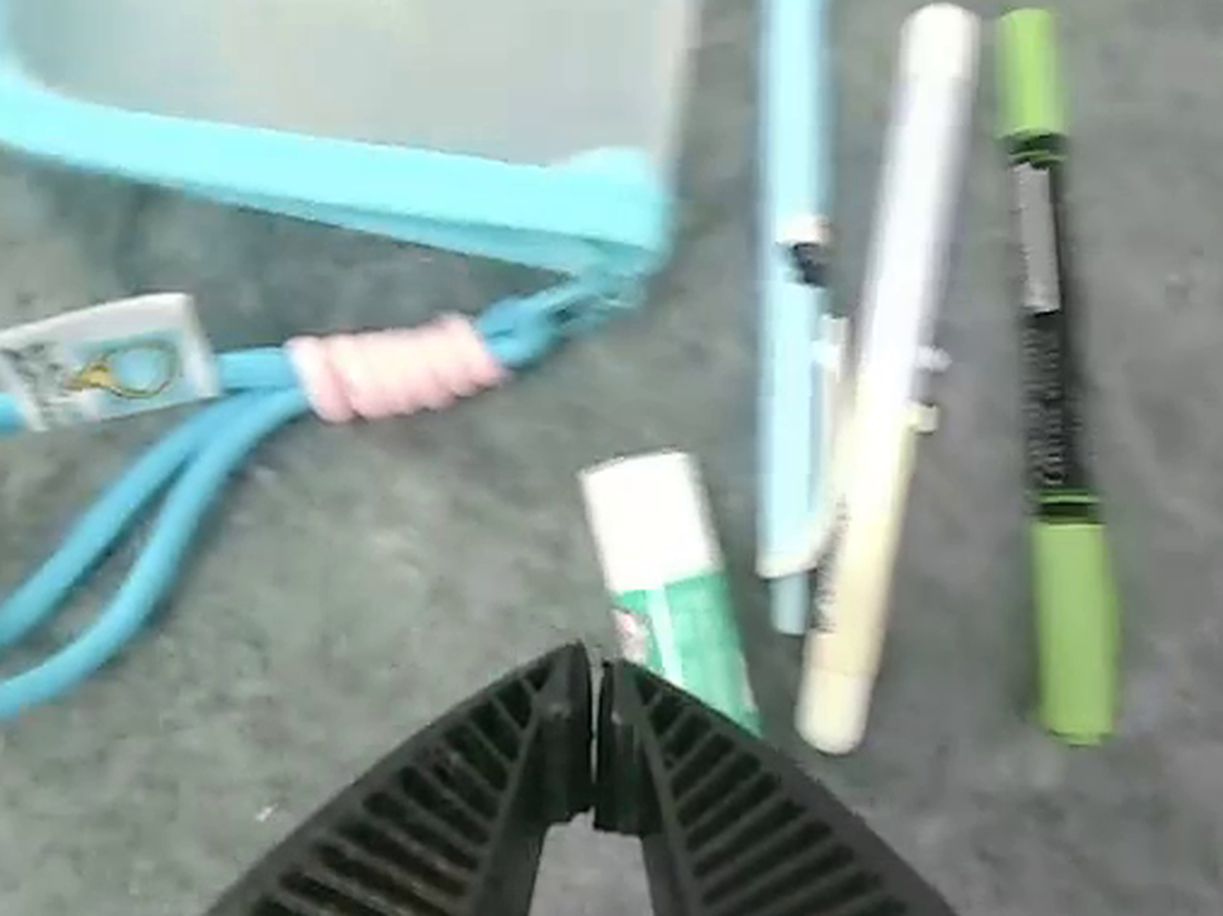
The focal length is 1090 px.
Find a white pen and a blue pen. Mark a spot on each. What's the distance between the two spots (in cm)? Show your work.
White pen: at (885, 368), depth ≈ 20.3 cm
Blue pen: at (793, 250), depth ≈ 20.5 cm
Offset in the image plane ≈ 2.8 cm
Depth offset = 20.5 - 20.3 = 0.2 cm
Distance = √(offset in the image plane² + depth offset²) = √(2.8² + 0.2²) = 2.8 cm
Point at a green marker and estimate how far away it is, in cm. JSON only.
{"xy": [1045, 368], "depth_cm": 20.9}
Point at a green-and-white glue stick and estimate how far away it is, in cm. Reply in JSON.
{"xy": [675, 583], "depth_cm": 18.8}
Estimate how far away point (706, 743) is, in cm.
11.4
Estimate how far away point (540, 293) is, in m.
0.20
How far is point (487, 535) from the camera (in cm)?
19.9
